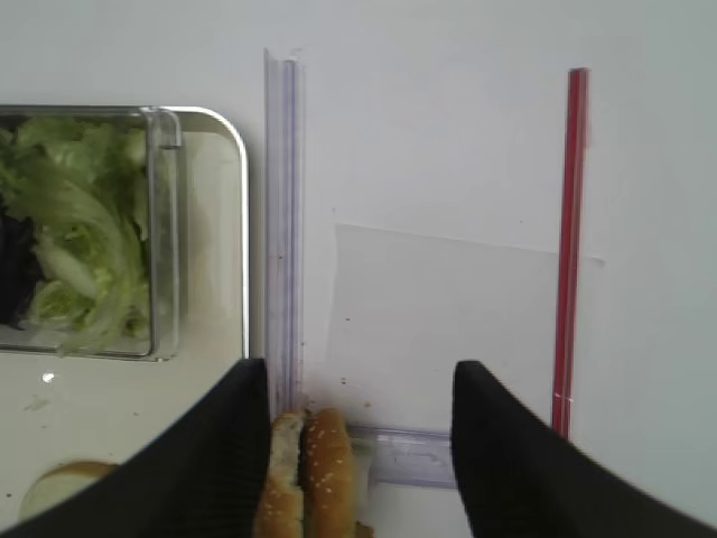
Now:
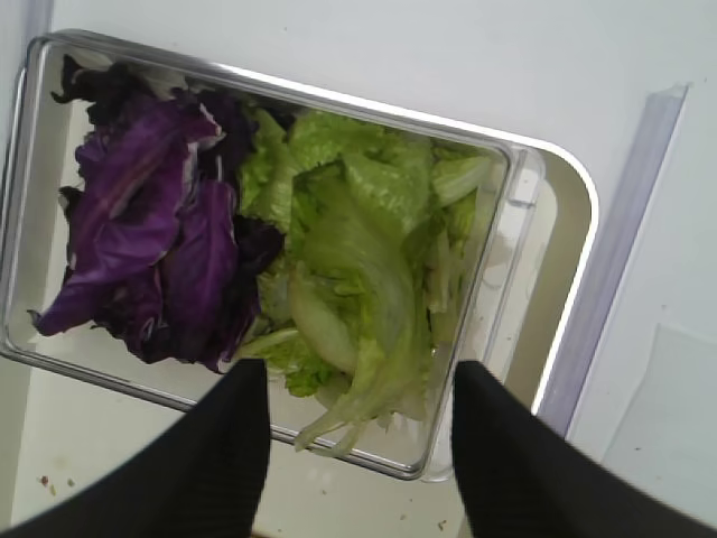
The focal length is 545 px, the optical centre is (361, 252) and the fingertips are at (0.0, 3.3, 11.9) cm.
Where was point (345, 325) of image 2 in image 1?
[83, 262]
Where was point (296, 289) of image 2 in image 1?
[43, 245]
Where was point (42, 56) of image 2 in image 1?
out of view
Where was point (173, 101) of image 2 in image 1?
out of view
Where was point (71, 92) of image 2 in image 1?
out of view
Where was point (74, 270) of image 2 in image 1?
out of view
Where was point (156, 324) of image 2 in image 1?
out of view
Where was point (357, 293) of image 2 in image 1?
[80, 235]
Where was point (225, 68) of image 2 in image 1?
out of view
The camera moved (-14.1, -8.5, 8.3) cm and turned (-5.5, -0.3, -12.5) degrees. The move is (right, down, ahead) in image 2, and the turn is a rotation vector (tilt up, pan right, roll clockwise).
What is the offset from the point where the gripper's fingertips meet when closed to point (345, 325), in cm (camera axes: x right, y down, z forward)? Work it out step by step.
Same point in image 1: (83, 262)
Lens distortion: small
With the camera's turn undone = (83, 262) rotated by (5.5, 0.3, 12.5) degrees = (94, 149)
Disparity in x = 94 − 345 = -251 px
Pixels from centre = 94 − 361 = -267 px
Depth = (focal length × move right − pixels from centre × move ahead) ÷ disparity = (545 × (-14.1) − (-267) × 8.3) ÷ (-251) = (-7684.5 − (-2216.1)) ÷ (-251) = -5468.4 ÷ (-251) = 21.8 cm
Right of the camera = (x − centre x) × depth ÷ focal length = (345 − 361) × 21.8 ÷ 545 = -0.6 cm
Down from the camera = (y − centre y) × depth ÷ focal length = (325 − 252) × 21.8 ÷ 545 = 2.9 cm
From the fingertips = (right, down, depth) − fingertips = (-0.6, 2.9, 21.8) − (0.0, 3.3, 11.9) = (-0.6, -0.4, 9.9) cm
Between the fingers? no
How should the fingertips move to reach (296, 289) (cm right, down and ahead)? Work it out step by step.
Same point in image 1: (43, 245)
Lens distortion: small
With the camera's turn undone = (43, 245) rotated by (5.5, 0.3, 12.5) degrees = (58, 124)
Disparity in x = 58 − 296 = -238 px
Pixels from centre = 58 − 361 = -303 px
Depth = (focal length × move right − pixels from centre × move ahead) ÷ disparity = (545 × (-14.1) − (-303) × 8.3) ÷ (-238) = (-7684.5 − (-2514.9)) ÷ (-238) = -5169.6 ÷ (-238) = 21.7 cm
Right of the camera = (x − centre x) × depth ÷ focal length = (296 − 361) × 21.7 ÷ 545 = -2.6 cm
Down from the camera = (y − centre y) × depth ÷ focal length = (289 − 252) × 21.7 ÷ 545 = 1.5 cm
From the fingertips = (right, down, depth) − fingertips = (-2.6, 1.5, 21.7) − (0.0, 3.3, 11.9) = (-2.6, -1.8, 9.8) cm
Between the fingers? no
